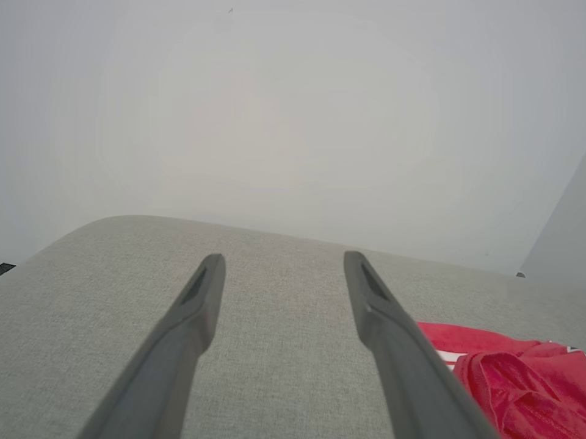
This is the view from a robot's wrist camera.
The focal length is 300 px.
What's the front-to-back distance from pixel (x=379, y=313) to pixel (x=297, y=36), relative to the camera? Answer in centimetres. Just the number. Answer: 49.1
Camera-to-pixel (x=41, y=65) range? Answer in centimetres. Just the number. Answer: 60.2
depth of pixel (x=22, y=211)
Answer in centimetres. Just the number. Answer: 74.1
How far does pixel (x=494, y=220) lie from the point of view of this shot? Answer in centimetres. Just the number. Answer: 68.5
Tell me how far into the scene pixel (x=463, y=139) sits, measured from the camera. Answer in centimetres. Just the number. Answer: 62.2
Camera-to-pixel (x=74, y=319) range? Answer in centimetres. Just the number. Answer: 26.3
